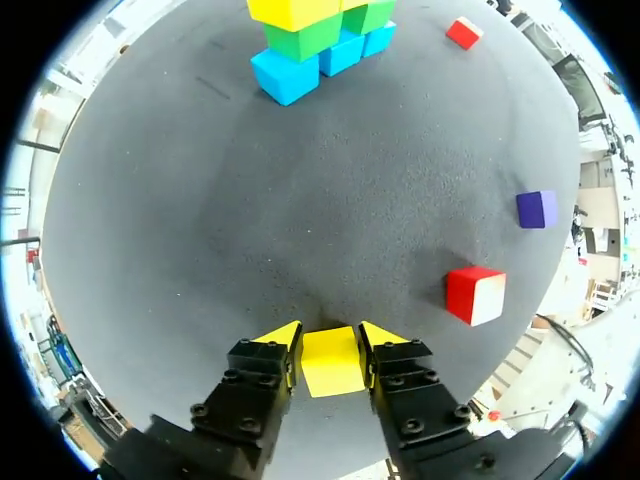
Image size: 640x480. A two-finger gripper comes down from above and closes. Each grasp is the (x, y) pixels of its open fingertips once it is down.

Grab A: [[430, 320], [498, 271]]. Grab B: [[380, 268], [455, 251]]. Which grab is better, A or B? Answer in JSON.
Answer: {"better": "A", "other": "slips"}

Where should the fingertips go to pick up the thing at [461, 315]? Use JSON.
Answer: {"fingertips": [[435, 316], [494, 267]]}

